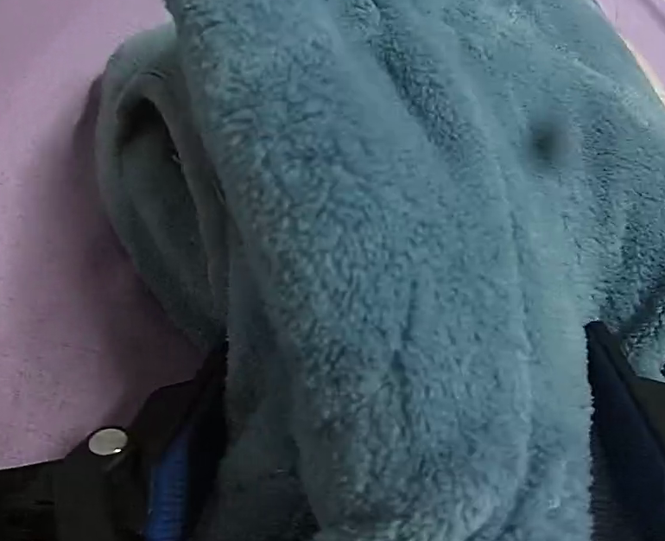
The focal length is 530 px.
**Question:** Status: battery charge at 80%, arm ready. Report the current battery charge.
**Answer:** The battery charge is 80%.

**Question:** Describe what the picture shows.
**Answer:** A fluffy blue cloth is bunched up on a pinkish-purple surface, with dark gripper parts at the lower left and right edges.

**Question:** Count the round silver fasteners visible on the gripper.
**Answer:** One

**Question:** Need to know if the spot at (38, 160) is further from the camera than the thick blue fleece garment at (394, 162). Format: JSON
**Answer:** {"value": true}

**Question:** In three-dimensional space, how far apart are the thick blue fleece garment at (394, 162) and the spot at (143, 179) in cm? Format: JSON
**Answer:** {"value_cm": 6.7}

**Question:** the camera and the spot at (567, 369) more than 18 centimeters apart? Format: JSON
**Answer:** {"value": false}

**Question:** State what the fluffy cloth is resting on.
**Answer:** The fluffy cloth is on a pinkish-purple surface.

